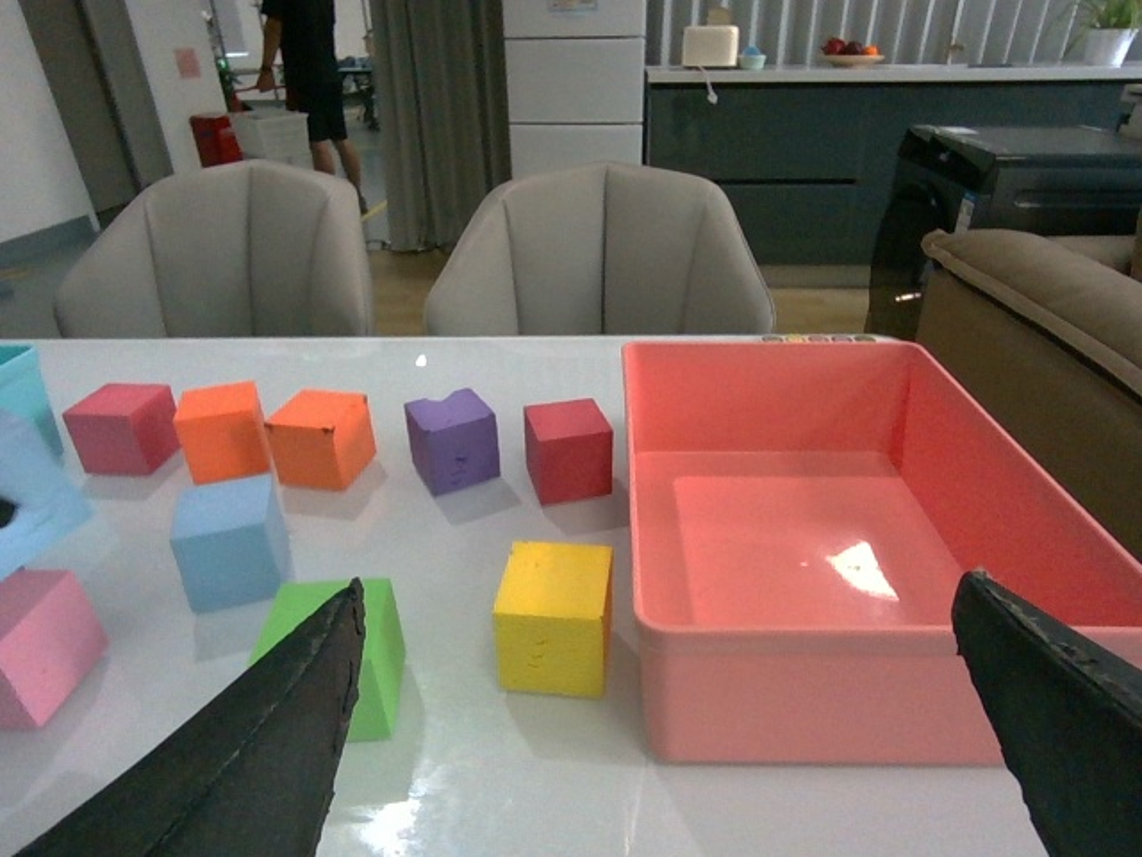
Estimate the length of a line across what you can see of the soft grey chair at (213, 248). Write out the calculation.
Real span ≈ 42.3 cm
Edges: (89, 249), (364, 247)
Span in the image = √((364 − 89)² + (249 − 247)²) = 275 px
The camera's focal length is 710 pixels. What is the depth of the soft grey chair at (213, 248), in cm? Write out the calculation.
Depth = focal length × real span ÷ span in the image = 710 × 42.3 ÷ 275 = 109.2 cm
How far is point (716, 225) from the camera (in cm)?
100.3
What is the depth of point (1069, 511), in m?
0.386
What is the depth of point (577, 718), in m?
0.391
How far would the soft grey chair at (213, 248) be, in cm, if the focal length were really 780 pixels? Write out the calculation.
Depth = focal length × real span ÷ span in the image = 780 × 42.3 ÷ 275 = 120.0 cm
